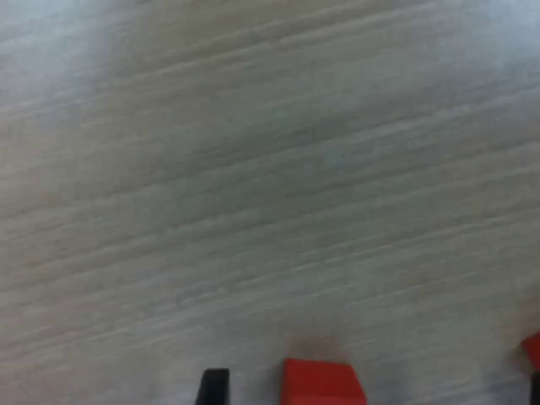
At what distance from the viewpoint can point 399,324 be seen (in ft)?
0.628

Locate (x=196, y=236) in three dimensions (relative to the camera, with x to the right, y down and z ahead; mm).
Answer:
(-26, 12, 183)

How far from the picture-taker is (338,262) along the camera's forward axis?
18.7 cm

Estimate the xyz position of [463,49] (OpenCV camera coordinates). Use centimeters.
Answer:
(6.6, -5.3, 17.7)

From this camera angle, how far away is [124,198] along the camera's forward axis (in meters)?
0.180

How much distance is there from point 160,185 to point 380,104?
0.081m

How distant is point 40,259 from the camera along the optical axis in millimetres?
182

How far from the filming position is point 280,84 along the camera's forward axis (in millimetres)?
176

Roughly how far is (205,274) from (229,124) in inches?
2.14

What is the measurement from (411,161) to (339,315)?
61 millimetres

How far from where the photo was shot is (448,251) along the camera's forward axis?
0.616ft

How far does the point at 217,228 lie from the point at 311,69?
0.210 feet

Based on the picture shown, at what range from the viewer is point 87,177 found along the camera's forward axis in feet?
0.586

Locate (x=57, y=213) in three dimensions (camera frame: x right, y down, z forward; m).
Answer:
(-0.073, 0.003, 0.180)

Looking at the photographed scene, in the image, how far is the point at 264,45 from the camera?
17.4 centimetres

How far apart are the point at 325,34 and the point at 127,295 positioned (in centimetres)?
11.4

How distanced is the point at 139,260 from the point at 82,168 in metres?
0.037

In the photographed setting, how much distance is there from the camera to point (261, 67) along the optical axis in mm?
175
